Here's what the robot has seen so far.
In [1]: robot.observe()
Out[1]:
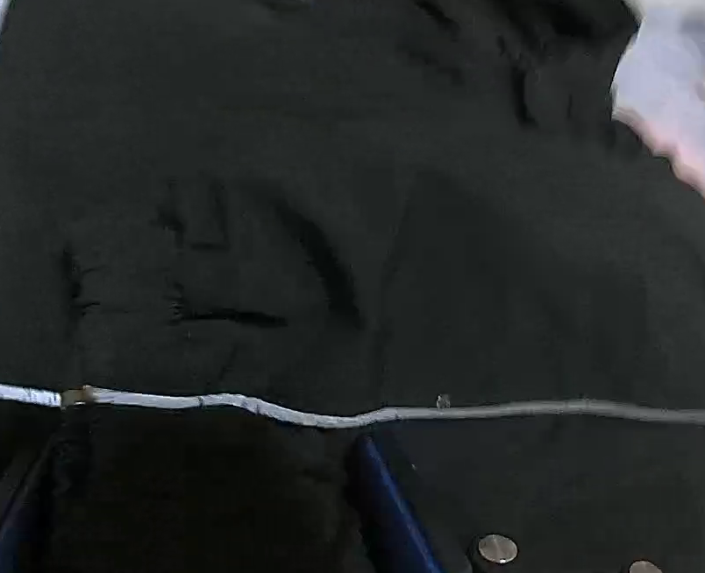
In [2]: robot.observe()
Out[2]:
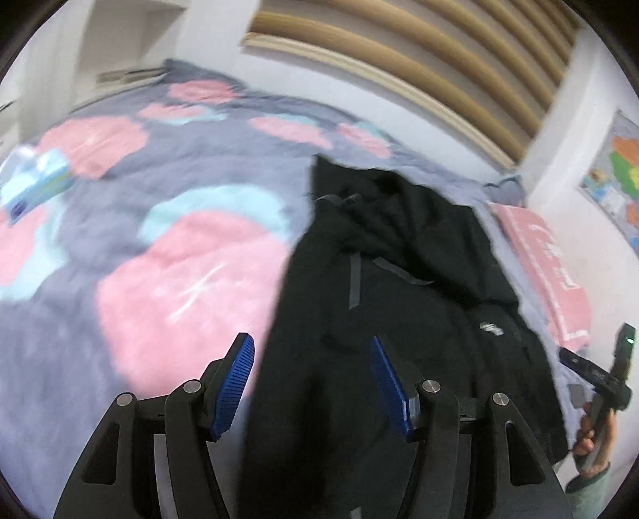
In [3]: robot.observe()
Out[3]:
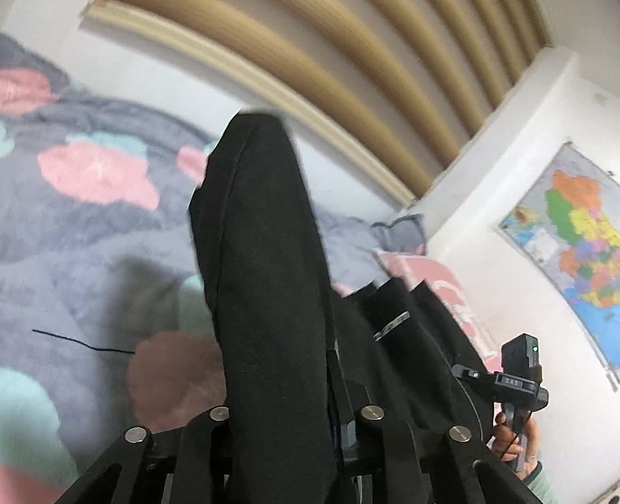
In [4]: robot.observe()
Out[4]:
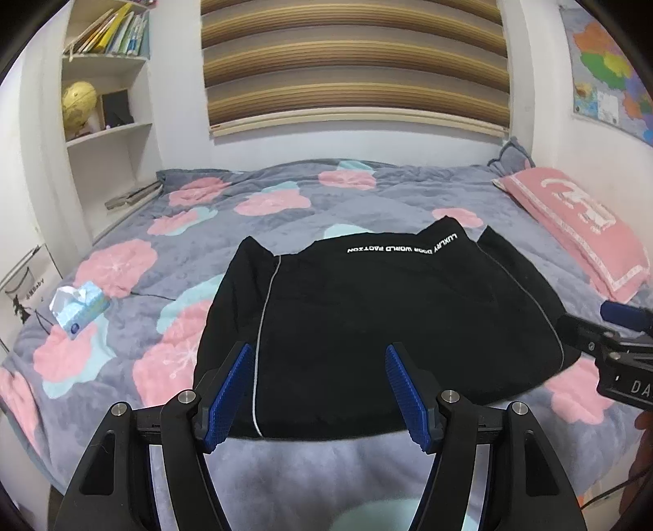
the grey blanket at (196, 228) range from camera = 665 mm
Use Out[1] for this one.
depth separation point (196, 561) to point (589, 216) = 140 mm
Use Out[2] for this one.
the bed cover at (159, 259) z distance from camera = 212 mm
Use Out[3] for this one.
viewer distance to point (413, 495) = 41 mm
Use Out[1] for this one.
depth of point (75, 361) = 96 mm
